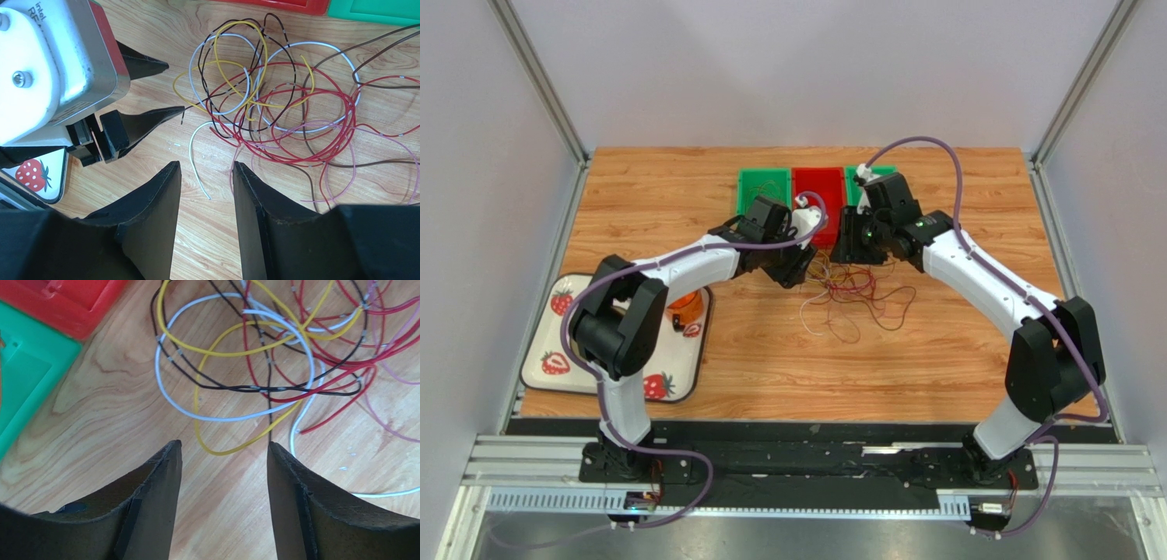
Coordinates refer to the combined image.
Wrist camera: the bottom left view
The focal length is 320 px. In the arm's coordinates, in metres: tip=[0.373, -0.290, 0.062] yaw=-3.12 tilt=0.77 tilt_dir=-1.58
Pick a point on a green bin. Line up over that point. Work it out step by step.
Green bin: at (21, 365)
Going straight down, the gripper lands at: (222, 434)
Gap right in the image ≈ -0.095 m
Gap up in the image ≈ 0.041 m
Image right, in the arm's axes = (cos(yaw), sin(yaw)) = (cos(-3.12), sin(-3.12)) = (-1.000, -0.022)
Image up, in the arm's axes = (-sin(yaw), cos(yaw)) = (0.022, -1.000)
Move = gap right × image right + gap up × image up = -0.095 × (-1.000, -0.022) + 0.041 × (0.022, -1.000) = (0.096, -0.039) m
Goal = tip + move = (0.373, -0.290) + (0.096, -0.039) = (0.469, -0.329) m
Distance to move = √(0.096² + (-0.039)²) = 0.104 m
Lined up already (within 0.02 m)? 0.104 ≥ 0.02, so no
